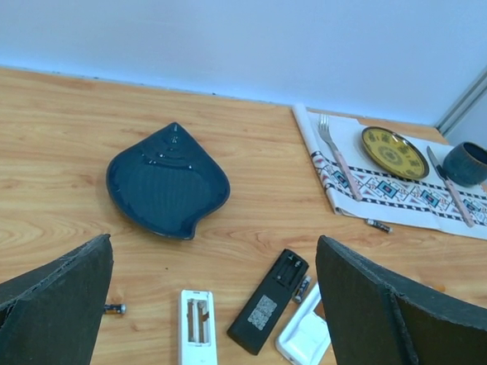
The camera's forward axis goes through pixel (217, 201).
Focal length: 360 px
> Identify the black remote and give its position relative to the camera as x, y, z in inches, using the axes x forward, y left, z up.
15.1, -1.4, -5.4
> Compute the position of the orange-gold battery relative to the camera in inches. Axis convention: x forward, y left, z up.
14.3, 3.9, -4.4
